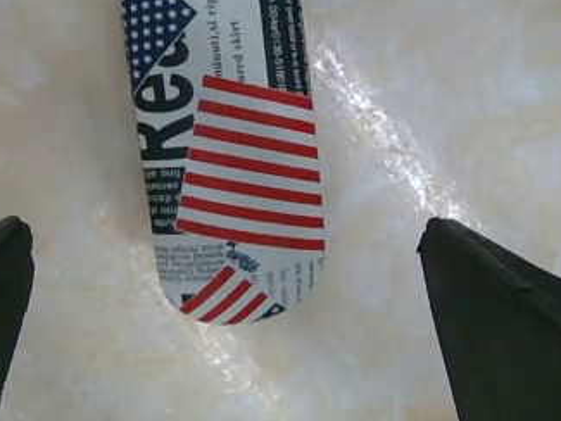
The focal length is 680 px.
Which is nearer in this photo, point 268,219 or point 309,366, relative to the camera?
point 268,219

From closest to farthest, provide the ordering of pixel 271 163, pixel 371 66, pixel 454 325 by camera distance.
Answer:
pixel 454 325, pixel 271 163, pixel 371 66

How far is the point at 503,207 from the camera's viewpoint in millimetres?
268

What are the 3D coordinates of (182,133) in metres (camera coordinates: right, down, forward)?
(-0.032, -0.025, 0.214)

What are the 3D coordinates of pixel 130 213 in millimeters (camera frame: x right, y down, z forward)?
(-57, 1, 257)

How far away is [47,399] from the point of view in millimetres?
266

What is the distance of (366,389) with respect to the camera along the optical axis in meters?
0.28

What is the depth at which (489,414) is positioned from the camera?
0.12m

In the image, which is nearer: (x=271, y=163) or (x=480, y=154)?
(x=271, y=163)

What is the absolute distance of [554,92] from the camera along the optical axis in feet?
0.86

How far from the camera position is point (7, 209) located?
0.25 m

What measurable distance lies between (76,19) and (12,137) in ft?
0.17

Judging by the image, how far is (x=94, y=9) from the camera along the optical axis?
0.24m

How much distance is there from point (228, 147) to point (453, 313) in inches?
4.12

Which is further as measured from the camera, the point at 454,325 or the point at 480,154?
the point at 480,154

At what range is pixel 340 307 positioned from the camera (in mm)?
270

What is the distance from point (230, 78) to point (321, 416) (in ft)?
0.47

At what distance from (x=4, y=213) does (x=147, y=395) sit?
0.09m

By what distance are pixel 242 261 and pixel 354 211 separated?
0.06m

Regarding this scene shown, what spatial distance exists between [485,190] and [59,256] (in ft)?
0.54

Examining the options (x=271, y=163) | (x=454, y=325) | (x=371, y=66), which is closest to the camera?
(x=454, y=325)

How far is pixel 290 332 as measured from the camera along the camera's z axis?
270 mm

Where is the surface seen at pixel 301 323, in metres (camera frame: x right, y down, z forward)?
(0.008, 0.043, 0.269)
